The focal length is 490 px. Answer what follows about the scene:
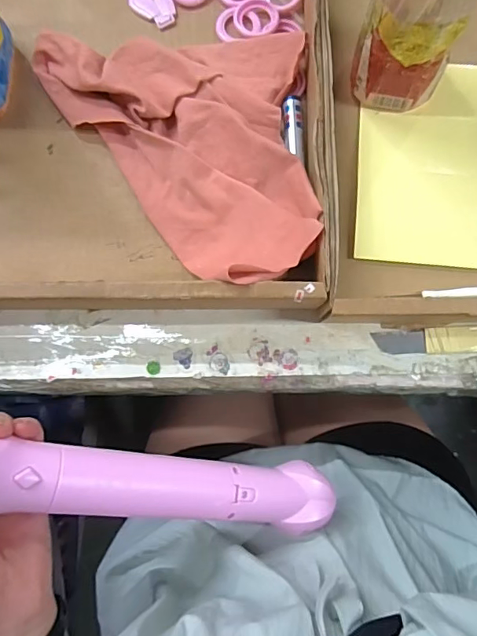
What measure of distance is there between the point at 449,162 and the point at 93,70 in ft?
0.95

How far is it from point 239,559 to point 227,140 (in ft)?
0.99

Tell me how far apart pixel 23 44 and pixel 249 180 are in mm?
233

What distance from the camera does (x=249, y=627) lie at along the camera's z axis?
26.0 cm

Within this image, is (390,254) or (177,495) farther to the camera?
(390,254)

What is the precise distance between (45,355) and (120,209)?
4.99 inches

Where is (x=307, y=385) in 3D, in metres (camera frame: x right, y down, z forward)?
(0.052, 0.050, 0.374)

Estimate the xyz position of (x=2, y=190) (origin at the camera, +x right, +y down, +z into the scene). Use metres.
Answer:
(-0.189, -0.103, 0.395)

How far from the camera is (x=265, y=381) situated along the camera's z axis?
0.38m

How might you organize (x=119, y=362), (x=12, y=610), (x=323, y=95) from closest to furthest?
(x=12, y=610) < (x=323, y=95) < (x=119, y=362)

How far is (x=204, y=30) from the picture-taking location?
16.00 inches

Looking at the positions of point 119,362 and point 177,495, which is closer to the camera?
point 177,495

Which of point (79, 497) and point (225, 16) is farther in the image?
point (225, 16)

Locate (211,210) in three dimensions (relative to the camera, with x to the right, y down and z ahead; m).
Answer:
(-0.020, -0.083, 0.377)

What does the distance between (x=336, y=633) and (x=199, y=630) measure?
7.6 cm

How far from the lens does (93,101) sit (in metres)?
0.38

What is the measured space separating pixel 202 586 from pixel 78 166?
338 millimetres

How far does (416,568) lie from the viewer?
1.178ft

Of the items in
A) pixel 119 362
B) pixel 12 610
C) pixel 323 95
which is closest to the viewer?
pixel 12 610

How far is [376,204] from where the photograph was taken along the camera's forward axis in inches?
14.91

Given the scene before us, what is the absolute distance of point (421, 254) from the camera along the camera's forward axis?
1.224 feet

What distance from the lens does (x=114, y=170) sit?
0.39 m

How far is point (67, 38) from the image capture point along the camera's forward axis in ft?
1.28
